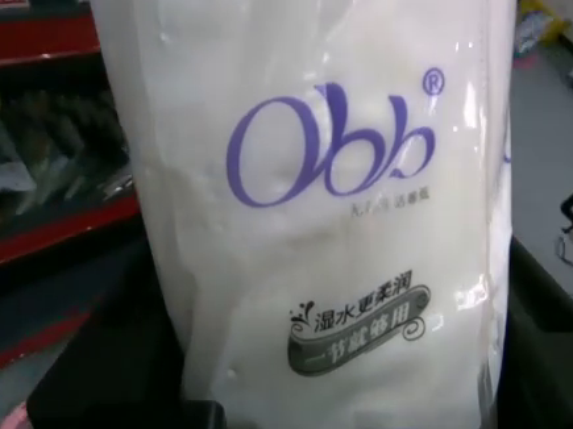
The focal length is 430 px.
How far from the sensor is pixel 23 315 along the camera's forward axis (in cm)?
99.9

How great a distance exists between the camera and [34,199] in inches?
28.72

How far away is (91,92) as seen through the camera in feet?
3.012

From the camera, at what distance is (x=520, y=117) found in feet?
8.301

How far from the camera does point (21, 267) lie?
1034mm

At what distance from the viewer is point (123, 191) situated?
2.751 ft

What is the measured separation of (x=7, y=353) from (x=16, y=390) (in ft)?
0.379

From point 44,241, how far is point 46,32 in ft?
1.360

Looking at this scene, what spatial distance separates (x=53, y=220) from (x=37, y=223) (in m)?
0.025

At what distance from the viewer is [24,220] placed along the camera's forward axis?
2.407ft

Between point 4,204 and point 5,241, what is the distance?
0.206ft

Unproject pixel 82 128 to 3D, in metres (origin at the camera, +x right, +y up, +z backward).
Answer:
(-0.401, 0.169, -0.845)

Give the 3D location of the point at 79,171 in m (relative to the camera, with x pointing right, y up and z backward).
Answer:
(-0.383, 0.079, -0.798)

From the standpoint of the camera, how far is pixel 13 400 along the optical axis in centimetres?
100.1

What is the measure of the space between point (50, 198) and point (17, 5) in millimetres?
392

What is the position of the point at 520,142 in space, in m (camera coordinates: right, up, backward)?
(1.297, 0.399, -2.389)

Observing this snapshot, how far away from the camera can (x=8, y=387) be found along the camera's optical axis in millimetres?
1015
